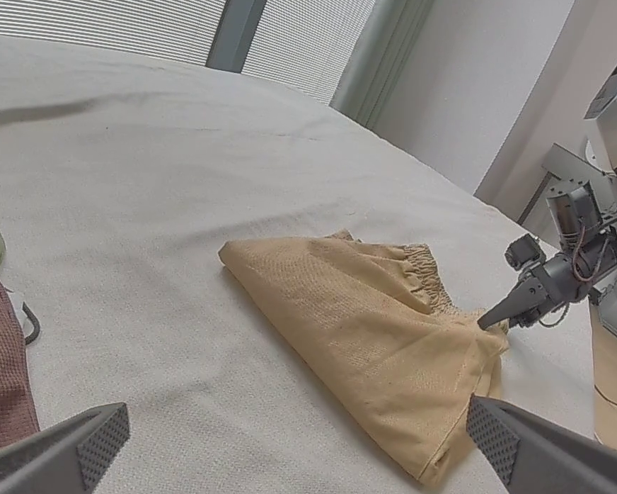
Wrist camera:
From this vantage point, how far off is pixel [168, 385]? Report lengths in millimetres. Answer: Approx. 226 millimetres.
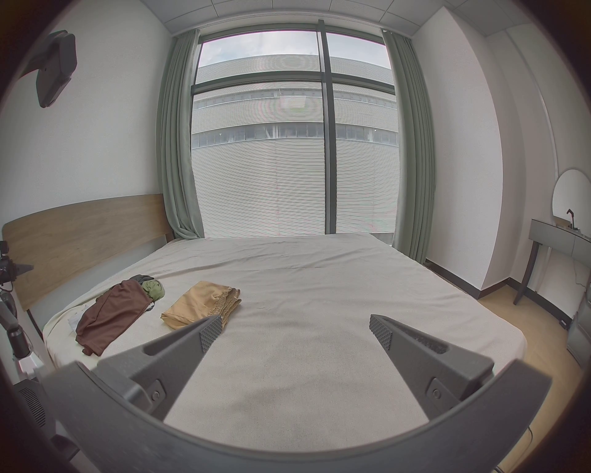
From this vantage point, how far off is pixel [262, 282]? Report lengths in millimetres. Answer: Approx. 697 millimetres.
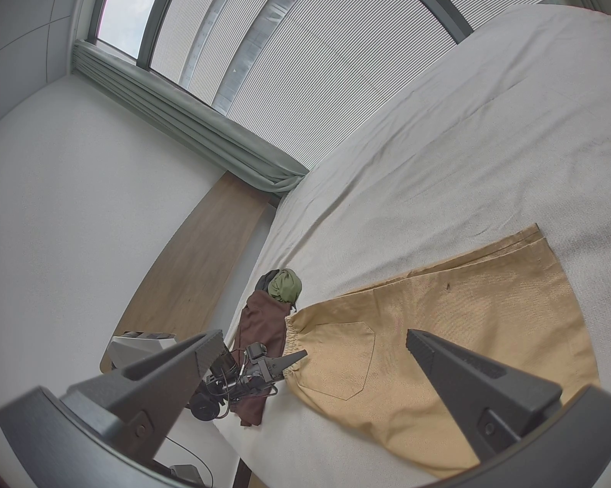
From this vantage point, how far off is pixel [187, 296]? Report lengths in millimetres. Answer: Approx. 916 millimetres.
